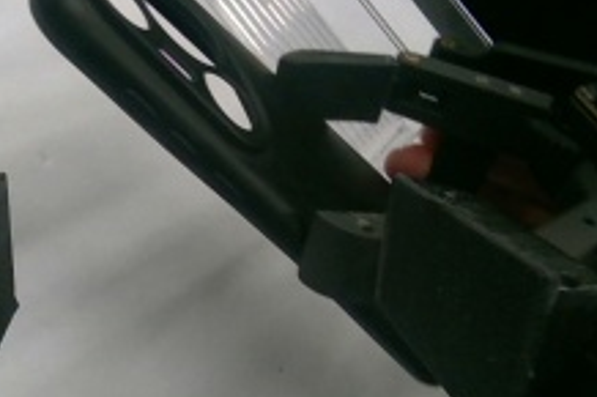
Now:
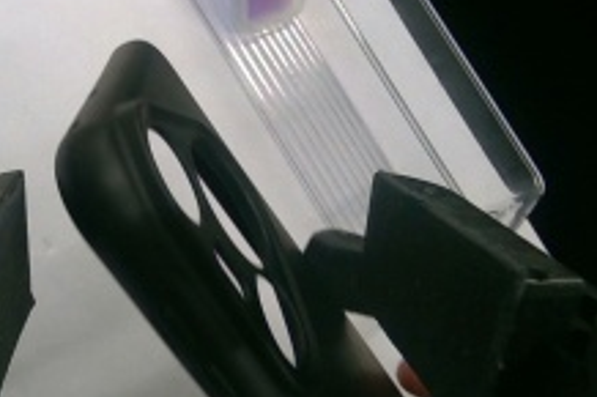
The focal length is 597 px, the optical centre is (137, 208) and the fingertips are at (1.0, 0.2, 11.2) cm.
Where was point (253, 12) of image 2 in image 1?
out of view
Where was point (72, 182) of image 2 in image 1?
[42, 10]
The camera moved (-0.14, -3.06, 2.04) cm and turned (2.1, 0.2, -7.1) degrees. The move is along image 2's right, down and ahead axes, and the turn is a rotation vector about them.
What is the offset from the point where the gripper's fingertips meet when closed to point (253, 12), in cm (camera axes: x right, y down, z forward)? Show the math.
Same point in image 1: out of view, so can't triangulate
Depth ≈ 34.3 cm
Right of the camera = (x - centre x) · depth / focal length = (253 - 137) · 34.3 / 597 = 6.7 cm
Down from the camera = (y - centre y) · depth / focal length = (12 - 208) · 34.3 / 597 = -11.3 cm
From the fingertips = (right, down, depth) - fingertips = (6.7, -11.3, 34.3) - (1.0, 0.2, 11.2) = (5.7, -11.5, 23.1) cm
Is that point where the fingertips would close? no
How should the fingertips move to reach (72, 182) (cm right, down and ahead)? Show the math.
Same point in image 1: (42, 10)
Lens distortion: small
With the camera's turn undone = (42, 10) rotated by (-2.1, -0.2, 7.1) degrees = (65, 24)
Disparity in y = 24 - 182 = -158 px
Pixels from centre = 24 - 208 = -184 px
Depth = (focal length · move down - pixels from centre · move ahead) / disparity = (597 · (-3.06) - (-184) · 2.04) / (-158) = (-1826.82 - (-375.36)) / (-158) = -1451.46 / (-158) = 9.2 cm
Right of the camera = (x - centre x) · depth / focal length = (72 - 137) · 9.2 / 597 = -1.0 cm
Down from the camera = (y - centre y) · depth / focal length = (182 - 208) · 9.2 / 597 = -0.4 cm
From the fingertips = (right, down, depth) - fingertips = (-1.0, -0.4, 9.2) - (1.0, 0.2, 11.2) = (-2.0, -0.6, -2.0) cm
Is that point where the fingertips would close? maybe
